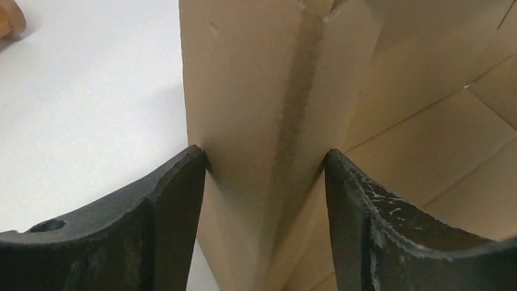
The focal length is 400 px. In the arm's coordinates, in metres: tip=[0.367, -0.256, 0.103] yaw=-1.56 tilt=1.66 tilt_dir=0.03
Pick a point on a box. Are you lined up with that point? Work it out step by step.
Box: at (258, 25)
Where the gripper would land if lowered straight down: (263, 156)
Offset right in the image ≈ -0.008 m
Offset up in the image ≈ -0.016 m, ignoring height (the point only appears above the landing spot because of the viewpoint)
Image right, in the arm's axes = (cos(yaw), sin(yaw)) = (cos(-1.56), sin(-1.56)) = (0.011, -1.000)
Image up, in the arm's axes = (-sin(yaw), cos(yaw)) = (1.000, 0.011)
Move = offset right * image right + offset up * image up = -0.008 * (0.011, -1.000) + (-0.016) * (1.000, 0.011) = (-0.016, 0.008) m
New position = tip + move = (0.367, -0.256) + (-0.016, 0.008) = (0.351, -0.248) m
Length of the move = sqrt((-0.016)^2 + 0.008^2) = 0.018 m
Lined up (within 0.02 m)? 0.018 < 0.02, so yes
